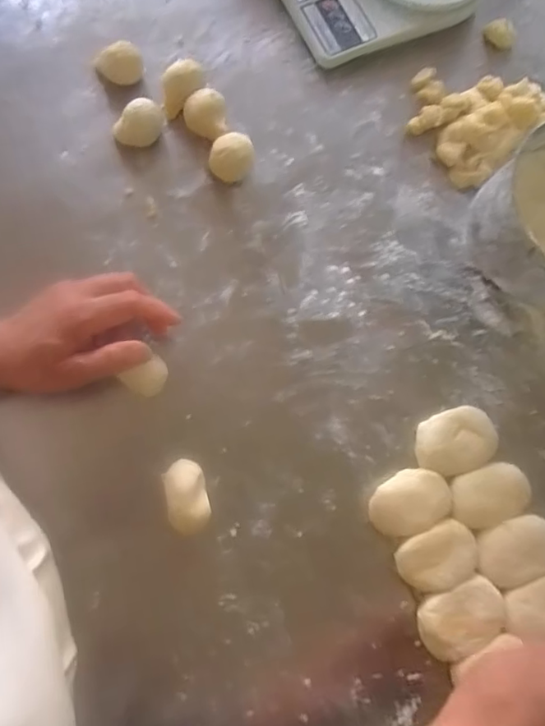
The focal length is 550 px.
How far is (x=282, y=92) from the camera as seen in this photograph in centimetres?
52.9

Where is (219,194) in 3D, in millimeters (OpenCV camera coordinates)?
(-55, -167, 510)

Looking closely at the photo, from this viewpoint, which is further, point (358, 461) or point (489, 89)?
point (489, 89)

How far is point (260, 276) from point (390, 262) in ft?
0.405

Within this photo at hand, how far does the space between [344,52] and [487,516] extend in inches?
17.64

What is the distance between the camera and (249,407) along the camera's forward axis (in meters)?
0.485

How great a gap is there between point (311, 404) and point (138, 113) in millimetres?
312

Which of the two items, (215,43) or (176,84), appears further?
(215,43)

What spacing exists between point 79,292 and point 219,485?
0.197 metres

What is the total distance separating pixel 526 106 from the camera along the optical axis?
53.4 centimetres

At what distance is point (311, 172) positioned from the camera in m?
0.529

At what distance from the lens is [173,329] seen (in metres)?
0.477

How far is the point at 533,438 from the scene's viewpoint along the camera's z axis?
1.742 feet

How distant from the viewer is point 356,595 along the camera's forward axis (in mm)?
477

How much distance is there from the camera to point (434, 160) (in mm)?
552

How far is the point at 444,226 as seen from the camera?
1.787 feet

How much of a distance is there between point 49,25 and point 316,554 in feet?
1.851

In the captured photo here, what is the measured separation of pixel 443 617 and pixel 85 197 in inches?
18.00

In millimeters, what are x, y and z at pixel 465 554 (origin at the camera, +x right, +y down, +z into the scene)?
(142, 143, 485)

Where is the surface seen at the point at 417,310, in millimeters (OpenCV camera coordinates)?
(125, -54, 530)

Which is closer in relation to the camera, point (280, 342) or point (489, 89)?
point (280, 342)
